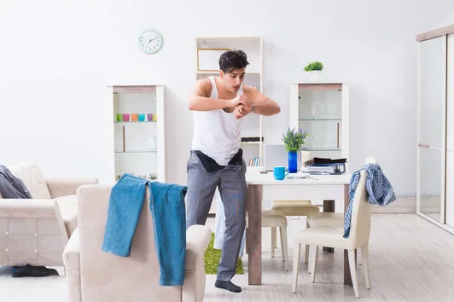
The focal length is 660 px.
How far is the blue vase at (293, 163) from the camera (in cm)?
466.4
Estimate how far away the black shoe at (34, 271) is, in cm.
467.6
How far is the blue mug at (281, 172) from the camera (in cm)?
431.6
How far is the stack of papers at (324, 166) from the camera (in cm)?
464.1
